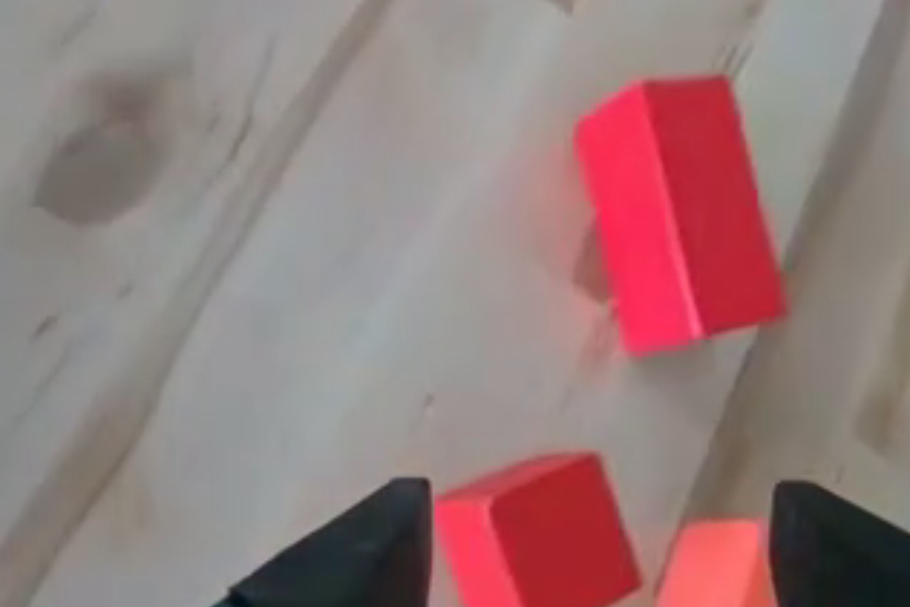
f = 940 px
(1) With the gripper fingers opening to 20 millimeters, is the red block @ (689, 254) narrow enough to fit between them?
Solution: No
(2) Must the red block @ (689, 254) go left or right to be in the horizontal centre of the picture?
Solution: left
